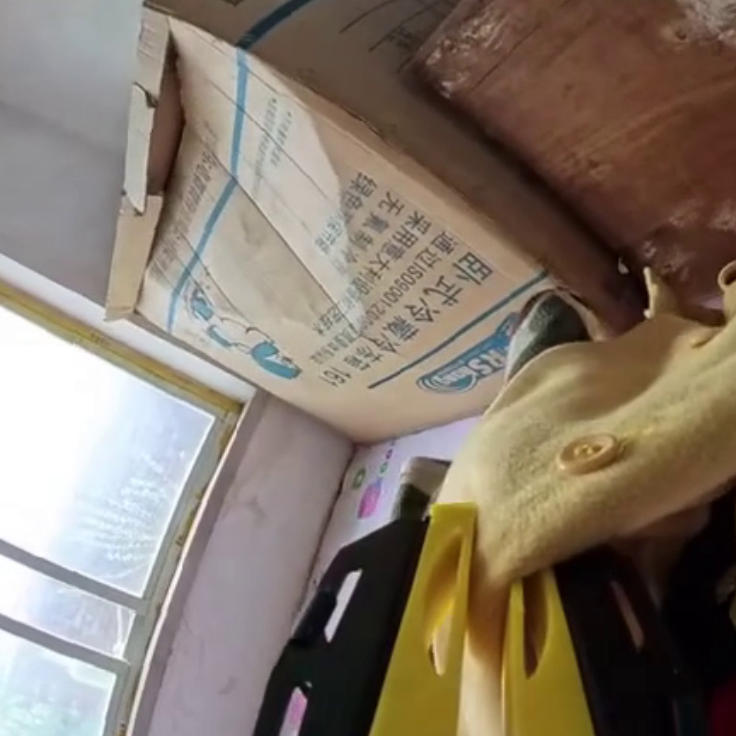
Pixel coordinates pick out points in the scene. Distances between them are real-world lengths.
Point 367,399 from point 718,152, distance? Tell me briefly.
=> Roughly 0.912 meters in a straight line.
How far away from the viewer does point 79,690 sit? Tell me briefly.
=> Maybe 1.206 meters.
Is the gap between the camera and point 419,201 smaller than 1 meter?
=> yes
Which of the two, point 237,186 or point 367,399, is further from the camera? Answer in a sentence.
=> Point 367,399 is the more distant one.
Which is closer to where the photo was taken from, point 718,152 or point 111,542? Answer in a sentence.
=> The nearer one is point 718,152.
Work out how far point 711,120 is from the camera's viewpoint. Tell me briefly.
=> Roughly 0.462 meters from the viewpoint.
